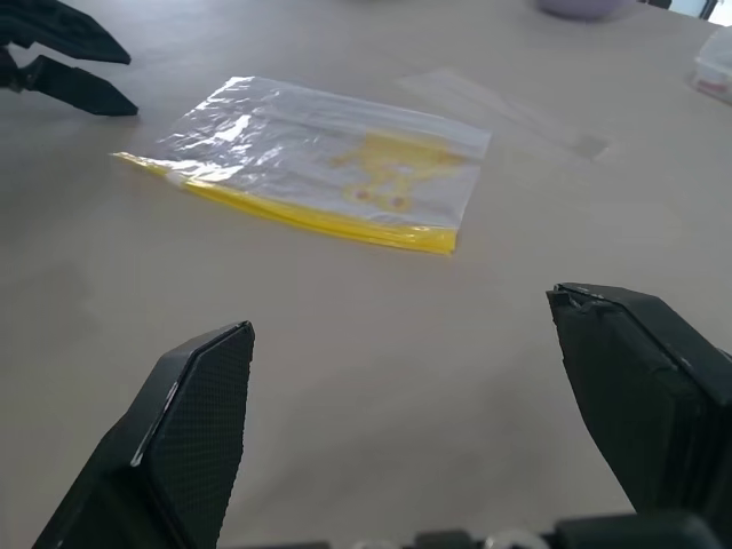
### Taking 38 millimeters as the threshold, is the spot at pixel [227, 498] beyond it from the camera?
yep

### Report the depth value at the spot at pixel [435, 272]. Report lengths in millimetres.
218

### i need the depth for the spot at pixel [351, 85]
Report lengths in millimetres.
334

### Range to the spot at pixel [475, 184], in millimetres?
269

